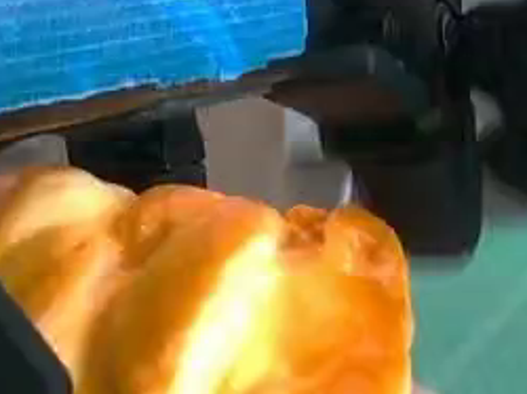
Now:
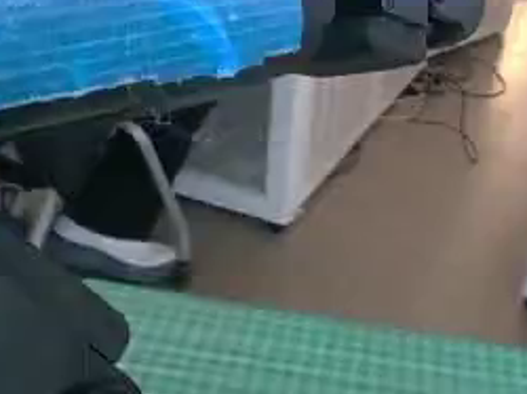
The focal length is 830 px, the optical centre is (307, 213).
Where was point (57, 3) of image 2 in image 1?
on the gripper
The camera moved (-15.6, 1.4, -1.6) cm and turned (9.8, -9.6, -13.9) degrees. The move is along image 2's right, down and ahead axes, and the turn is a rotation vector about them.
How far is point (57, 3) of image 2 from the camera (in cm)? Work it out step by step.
Same point in image 1: it moves with the camera, so can't triangulate
Estimated depth ≈ 6.5 cm
